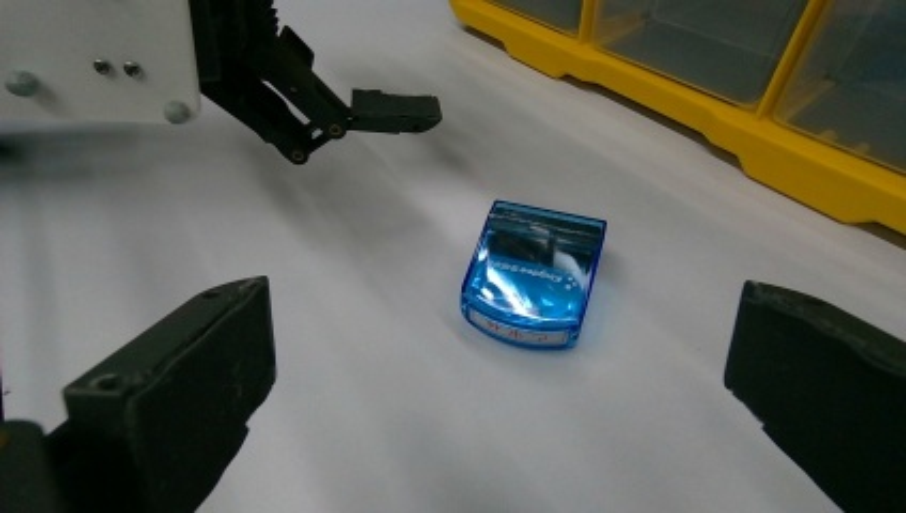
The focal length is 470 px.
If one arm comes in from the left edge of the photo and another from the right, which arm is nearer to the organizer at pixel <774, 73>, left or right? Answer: right
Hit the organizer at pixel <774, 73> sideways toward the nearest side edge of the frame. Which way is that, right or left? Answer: right
